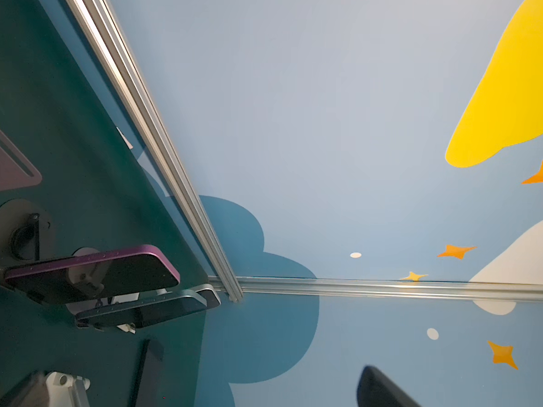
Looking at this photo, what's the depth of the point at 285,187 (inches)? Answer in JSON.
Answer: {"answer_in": 23.4}
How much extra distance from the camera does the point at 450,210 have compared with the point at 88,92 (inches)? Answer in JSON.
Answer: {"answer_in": 10.1}
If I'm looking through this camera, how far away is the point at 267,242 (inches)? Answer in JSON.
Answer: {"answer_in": 29.9}
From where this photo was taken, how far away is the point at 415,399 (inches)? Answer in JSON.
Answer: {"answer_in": 31.8}
